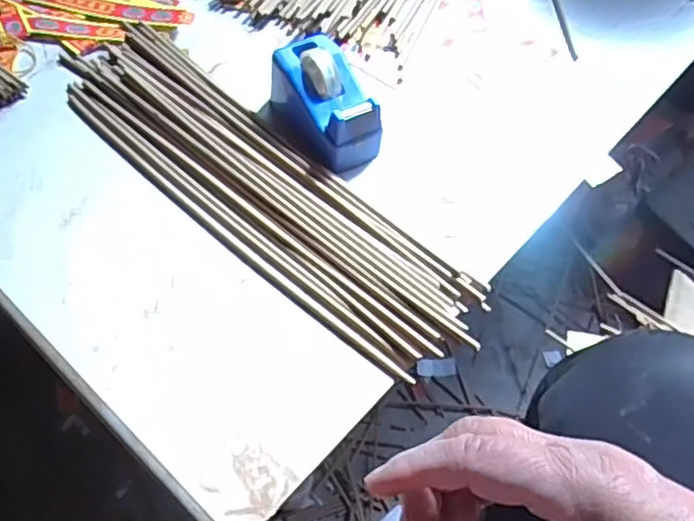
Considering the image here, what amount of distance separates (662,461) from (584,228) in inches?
25.72

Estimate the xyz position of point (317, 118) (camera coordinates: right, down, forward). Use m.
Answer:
(-0.022, -0.106, 0.466)

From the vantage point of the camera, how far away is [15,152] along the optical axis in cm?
46.7

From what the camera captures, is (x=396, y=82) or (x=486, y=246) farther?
(x=396, y=82)

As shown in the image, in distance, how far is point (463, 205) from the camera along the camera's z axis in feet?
1.57

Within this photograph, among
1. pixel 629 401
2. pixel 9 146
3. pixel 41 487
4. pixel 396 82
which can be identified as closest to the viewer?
pixel 629 401

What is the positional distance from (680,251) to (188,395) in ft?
2.61

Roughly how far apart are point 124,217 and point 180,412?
0.15m

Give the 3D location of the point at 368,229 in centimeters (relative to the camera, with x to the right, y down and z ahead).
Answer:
(1.6, -2.2, 44.5)

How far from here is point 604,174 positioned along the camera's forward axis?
20.11 inches

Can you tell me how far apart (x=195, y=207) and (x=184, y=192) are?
0.01 metres

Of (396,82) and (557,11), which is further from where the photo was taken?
(557,11)

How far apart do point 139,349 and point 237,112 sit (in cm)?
20.7

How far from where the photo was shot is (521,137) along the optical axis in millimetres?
530

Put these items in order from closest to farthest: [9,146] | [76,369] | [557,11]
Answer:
[76,369], [9,146], [557,11]

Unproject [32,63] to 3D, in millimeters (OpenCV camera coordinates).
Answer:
(-267, -168, 520)

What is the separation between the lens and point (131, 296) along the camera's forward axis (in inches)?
16.07

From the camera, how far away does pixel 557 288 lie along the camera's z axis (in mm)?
959

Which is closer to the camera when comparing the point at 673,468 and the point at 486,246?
the point at 673,468

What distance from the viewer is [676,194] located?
96.4 centimetres

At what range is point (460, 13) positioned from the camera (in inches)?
23.91

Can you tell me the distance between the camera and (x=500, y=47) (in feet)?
1.94

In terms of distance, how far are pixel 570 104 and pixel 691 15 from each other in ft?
0.66
